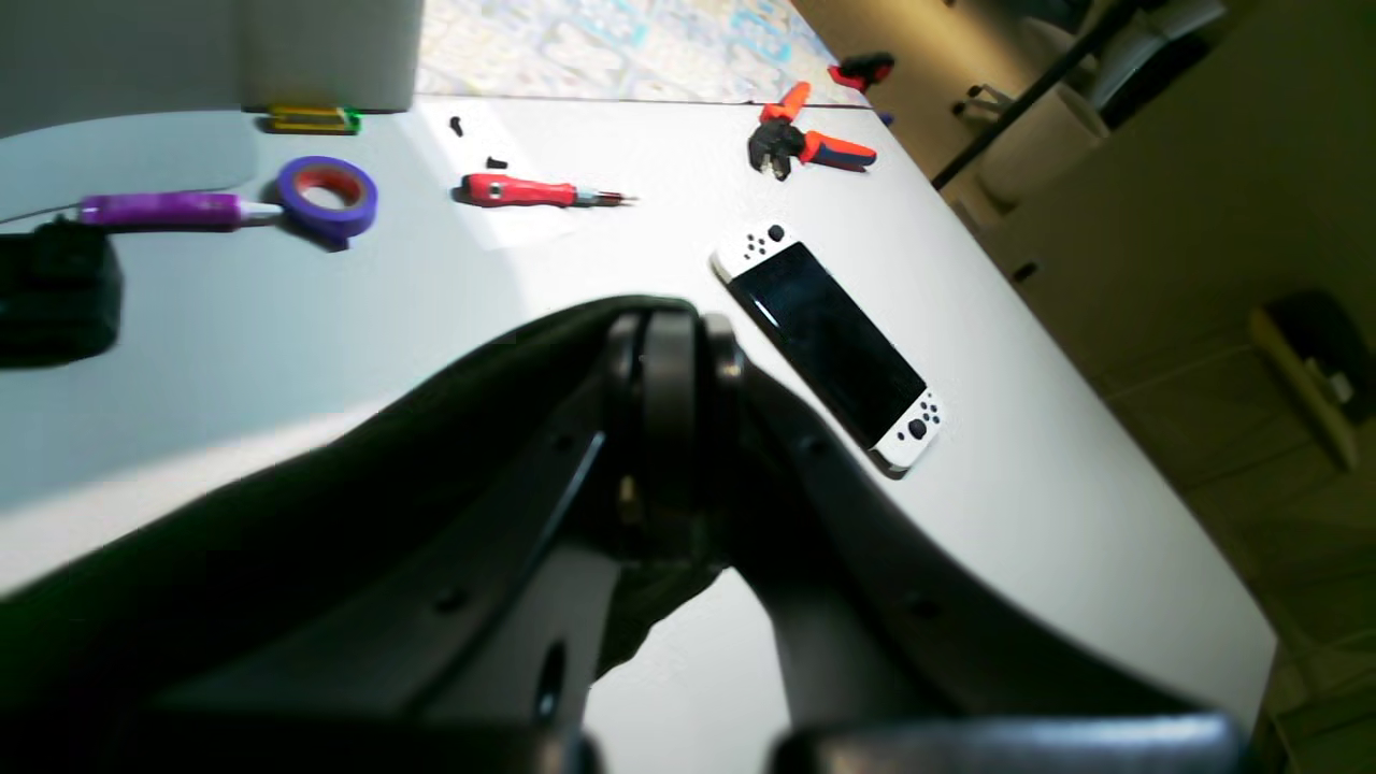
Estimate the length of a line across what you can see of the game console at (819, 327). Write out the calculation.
Physical size: about 23.3 cm
Endpoints: (741, 236), (923, 449)
Size in the image = sqrt((923 - 741)^2 + (449 - 236)^2) = 280 px
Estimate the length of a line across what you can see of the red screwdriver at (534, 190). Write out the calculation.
Physical size: about 11.5 cm
Endpoints: (454, 189), (611, 191)
Size in the image = sqrt((611 - 454)^2 + (191 - 189)^2) = 157 px
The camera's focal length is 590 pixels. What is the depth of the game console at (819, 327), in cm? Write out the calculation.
Depth = focal length * physical size / size in the image = 590 * 23.3 / 280 = 49.1 cm
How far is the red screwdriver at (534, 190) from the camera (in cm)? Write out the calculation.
Depth = focal length * physical size / size in the image = 590 * 11.5 / 157 = 43.2 cm
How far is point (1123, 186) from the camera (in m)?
1.65
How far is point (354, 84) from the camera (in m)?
0.37
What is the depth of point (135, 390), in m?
0.26
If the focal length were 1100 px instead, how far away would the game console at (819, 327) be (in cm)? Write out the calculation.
Depth = focal length * physical size / size in the image = 1100 * 23.3 / 280 = 91.5 cm
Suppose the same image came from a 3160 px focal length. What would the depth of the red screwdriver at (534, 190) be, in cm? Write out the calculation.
Depth = focal length * physical size / size in the image = 3160 * 11.5 / 157 = 231.5 cm
